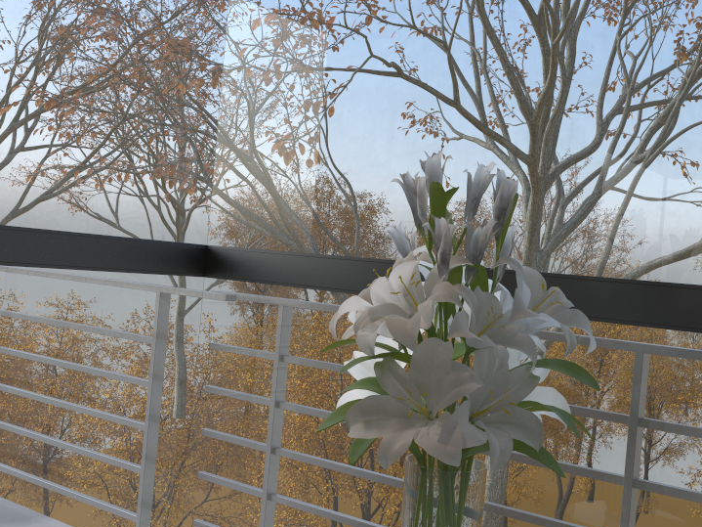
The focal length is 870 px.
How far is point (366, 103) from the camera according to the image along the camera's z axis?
15.4 ft

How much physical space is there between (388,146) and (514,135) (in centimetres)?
75

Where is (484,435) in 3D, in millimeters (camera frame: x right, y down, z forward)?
(205, 263, 1313)

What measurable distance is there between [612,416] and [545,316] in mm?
4349

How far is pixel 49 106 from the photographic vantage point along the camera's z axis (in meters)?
13.6

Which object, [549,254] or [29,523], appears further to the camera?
[549,254]

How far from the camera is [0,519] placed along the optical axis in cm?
692

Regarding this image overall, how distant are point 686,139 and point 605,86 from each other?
11.7 m

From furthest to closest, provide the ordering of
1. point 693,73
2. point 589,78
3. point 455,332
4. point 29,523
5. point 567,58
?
point 567,58 → point 693,73 → point 29,523 → point 589,78 → point 455,332

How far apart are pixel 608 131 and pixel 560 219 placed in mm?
3623

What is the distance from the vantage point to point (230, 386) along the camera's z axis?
5241cm

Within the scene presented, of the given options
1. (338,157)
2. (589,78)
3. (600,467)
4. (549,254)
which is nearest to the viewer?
(600,467)

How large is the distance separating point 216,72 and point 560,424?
4199 cm

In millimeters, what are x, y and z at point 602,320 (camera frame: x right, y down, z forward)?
(526, 118, 1780)

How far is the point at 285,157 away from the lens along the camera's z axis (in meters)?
11.8

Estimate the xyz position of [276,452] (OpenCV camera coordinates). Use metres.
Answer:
(-0.59, 1.50, 6.94)

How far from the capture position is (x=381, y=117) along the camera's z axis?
4.58 meters

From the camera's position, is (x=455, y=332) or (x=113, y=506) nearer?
(x=455, y=332)

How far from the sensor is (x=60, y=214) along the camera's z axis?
4.69 meters

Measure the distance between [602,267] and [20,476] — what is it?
9.40m

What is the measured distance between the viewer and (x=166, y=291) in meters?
7.69

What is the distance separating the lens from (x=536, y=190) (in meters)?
13.5
